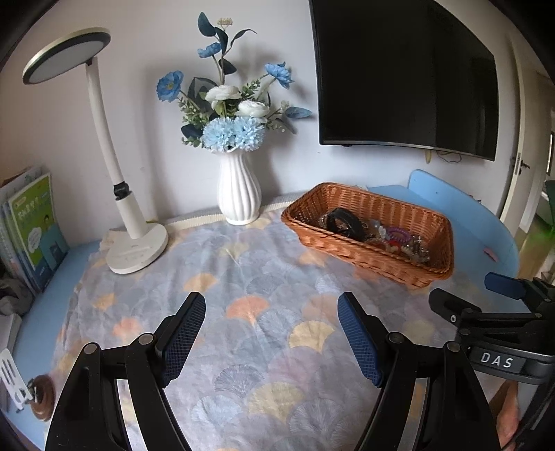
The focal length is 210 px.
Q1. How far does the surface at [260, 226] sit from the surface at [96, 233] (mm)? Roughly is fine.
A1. 483 millimetres

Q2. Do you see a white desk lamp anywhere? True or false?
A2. true

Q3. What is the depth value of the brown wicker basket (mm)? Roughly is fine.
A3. 315 millimetres

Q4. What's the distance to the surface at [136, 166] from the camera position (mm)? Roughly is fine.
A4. 414 millimetres

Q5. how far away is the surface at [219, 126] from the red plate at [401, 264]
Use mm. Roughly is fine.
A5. not found

